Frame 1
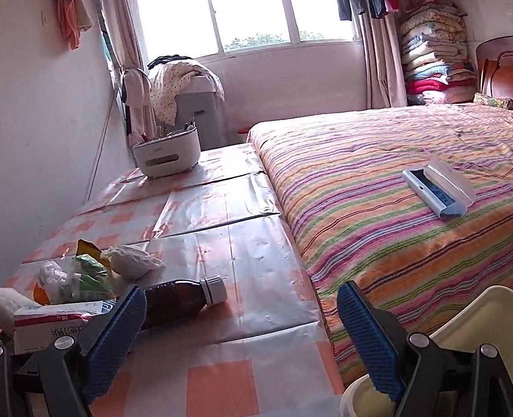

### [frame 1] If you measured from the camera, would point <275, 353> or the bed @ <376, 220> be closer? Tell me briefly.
Pretty sure it's point <275, 353>.

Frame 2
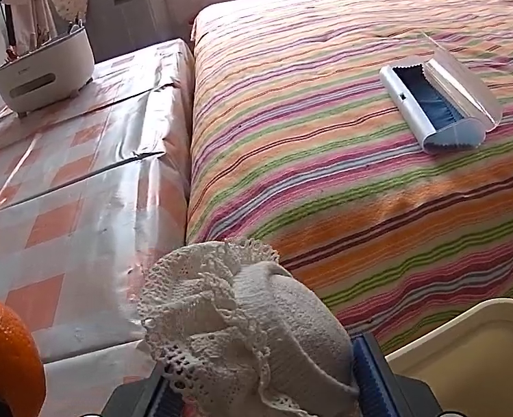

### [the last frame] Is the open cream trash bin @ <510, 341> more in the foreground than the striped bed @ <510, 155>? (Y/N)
Y

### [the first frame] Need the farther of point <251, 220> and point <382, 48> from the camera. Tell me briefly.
Point <382, 48> lies farther out.

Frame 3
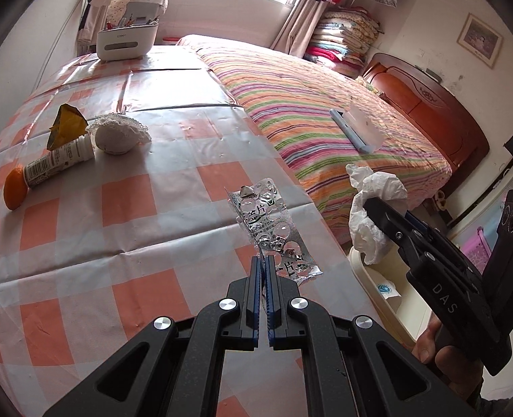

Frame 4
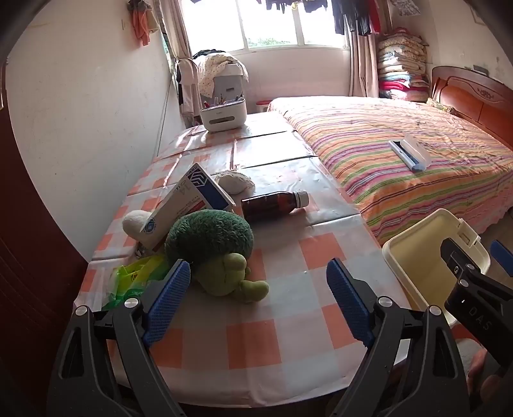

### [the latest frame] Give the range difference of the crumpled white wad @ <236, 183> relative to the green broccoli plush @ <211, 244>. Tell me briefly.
Roughly 7.5 in.

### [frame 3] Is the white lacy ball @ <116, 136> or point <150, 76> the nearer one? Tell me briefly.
That's the white lacy ball @ <116, 136>.

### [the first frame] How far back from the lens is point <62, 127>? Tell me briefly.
35.7 in from the camera.

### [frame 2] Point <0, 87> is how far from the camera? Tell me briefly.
It's 28.4 in away.

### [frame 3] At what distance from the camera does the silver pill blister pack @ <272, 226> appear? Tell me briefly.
About 5.2 in.

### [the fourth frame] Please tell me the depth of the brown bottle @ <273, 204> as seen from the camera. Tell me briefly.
Looks like 12.6 in.

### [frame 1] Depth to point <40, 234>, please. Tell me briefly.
Close to 28.0 in.

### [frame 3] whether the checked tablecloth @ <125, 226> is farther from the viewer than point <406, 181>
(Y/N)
N

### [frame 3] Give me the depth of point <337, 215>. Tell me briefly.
The depth is 15.9 in.

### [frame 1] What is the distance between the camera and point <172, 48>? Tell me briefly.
It's roughly 91.4 in from the lens.

